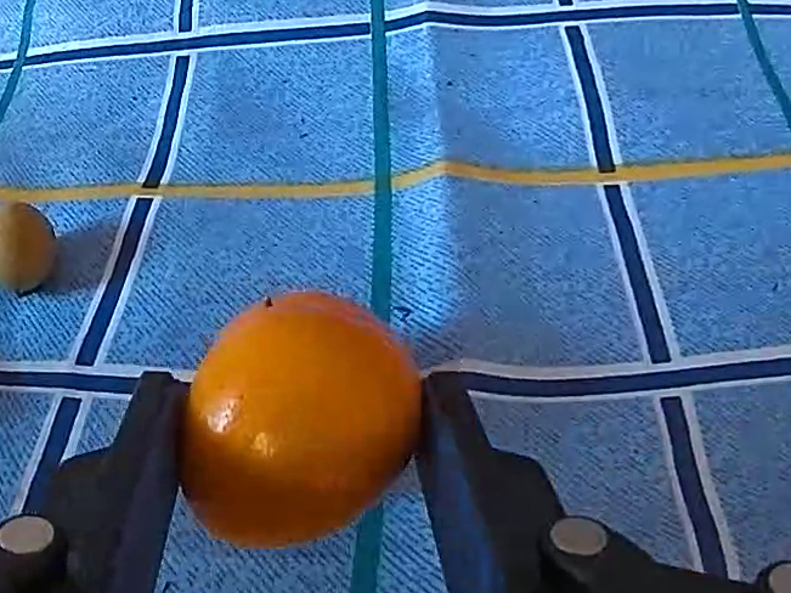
The real-world width of the orange near column 301, row 413 is close to 0.040 meters.
Depth-wise, of the small pale fruit near column 12, row 237 and the orange near column 301, row 413, the nearer is the orange.
